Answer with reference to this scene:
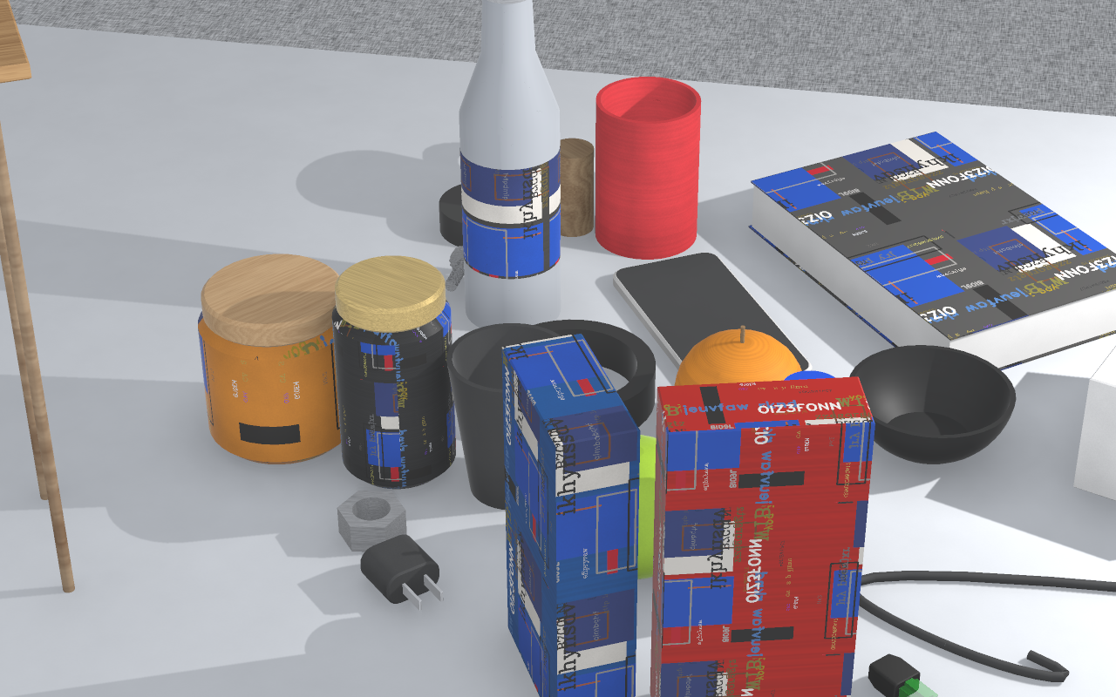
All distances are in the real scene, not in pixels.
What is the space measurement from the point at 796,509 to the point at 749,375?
23.4cm

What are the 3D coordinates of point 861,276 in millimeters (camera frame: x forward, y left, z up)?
(1354, -188, 44)

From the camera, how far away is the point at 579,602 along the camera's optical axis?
101.0 cm

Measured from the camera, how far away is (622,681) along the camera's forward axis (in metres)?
1.044

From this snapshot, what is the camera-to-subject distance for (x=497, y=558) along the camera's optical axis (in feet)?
3.827

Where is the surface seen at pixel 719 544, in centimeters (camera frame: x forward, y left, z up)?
(98.2, -7.2, -8.8)

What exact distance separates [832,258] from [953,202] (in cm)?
9.9

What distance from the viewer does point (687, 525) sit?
97.5cm

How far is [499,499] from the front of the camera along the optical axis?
3.932 feet

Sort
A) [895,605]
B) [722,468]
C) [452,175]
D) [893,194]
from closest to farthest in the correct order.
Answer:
[722,468], [895,605], [893,194], [452,175]

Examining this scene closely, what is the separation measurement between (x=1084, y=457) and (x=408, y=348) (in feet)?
1.231

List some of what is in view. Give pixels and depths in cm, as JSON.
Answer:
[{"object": "box", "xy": [570, 519], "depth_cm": 98.2}, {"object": "cylinder", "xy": [576, 187], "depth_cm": 143.4}]

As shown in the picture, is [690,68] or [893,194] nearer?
[893,194]

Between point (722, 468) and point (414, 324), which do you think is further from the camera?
point (414, 324)

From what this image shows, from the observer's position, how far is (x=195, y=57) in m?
1.689

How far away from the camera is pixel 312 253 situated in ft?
4.717

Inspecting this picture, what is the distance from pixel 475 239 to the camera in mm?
1326

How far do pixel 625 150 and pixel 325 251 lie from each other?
21.1 centimetres
